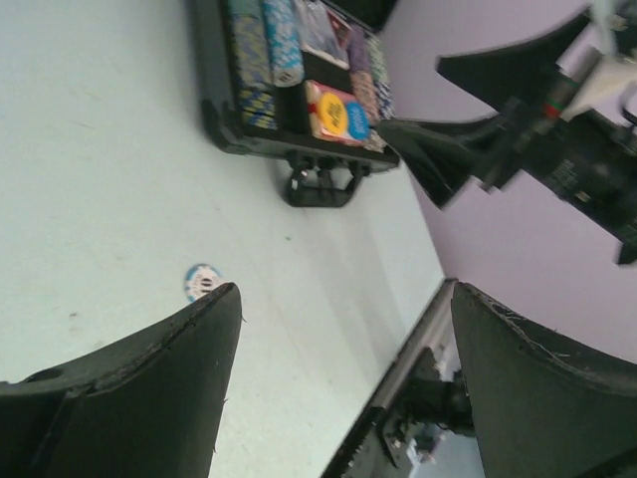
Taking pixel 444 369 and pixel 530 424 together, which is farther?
pixel 444 369

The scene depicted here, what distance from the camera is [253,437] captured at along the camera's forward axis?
1.394ft

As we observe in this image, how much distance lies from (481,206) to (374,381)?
1.306 feet

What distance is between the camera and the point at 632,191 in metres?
0.247

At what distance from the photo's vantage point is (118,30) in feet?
1.281

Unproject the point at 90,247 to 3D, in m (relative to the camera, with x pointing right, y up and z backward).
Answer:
(-0.175, -0.006, -0.340)

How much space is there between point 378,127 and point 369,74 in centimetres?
32.5

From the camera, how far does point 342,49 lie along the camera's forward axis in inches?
21.74

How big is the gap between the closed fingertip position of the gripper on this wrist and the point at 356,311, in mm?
454

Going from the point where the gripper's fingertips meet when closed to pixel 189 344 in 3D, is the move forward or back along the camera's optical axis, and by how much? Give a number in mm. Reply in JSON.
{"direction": "back", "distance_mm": 45}

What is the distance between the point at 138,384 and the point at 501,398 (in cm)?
7.9

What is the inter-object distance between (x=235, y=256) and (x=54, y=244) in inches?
6.50

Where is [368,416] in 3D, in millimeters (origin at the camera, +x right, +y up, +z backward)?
(69, -241, -575)

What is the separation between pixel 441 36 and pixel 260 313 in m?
0.563

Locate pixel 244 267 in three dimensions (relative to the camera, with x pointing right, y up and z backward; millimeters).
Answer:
(-76, -30, -453)

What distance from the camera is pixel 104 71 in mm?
373

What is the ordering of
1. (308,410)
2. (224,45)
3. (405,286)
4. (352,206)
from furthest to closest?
(405,286), (352,206), (308,410), (224,45)

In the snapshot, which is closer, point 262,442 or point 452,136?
point 452,136

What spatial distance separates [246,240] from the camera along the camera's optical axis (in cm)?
46.3

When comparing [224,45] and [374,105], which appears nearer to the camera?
[224,45]

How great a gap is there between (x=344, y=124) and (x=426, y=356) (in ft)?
1.347

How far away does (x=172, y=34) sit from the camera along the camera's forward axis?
43.4 centimetres

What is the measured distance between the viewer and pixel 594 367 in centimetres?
7.1

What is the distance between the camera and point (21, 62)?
1.072 feet

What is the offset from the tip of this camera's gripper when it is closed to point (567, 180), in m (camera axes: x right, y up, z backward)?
(0.151, 0.056, -0.114)

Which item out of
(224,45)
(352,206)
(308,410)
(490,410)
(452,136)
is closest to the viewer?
(490,410)

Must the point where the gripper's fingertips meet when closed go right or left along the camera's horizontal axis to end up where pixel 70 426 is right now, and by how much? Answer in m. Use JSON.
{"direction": "left", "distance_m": 0.044}
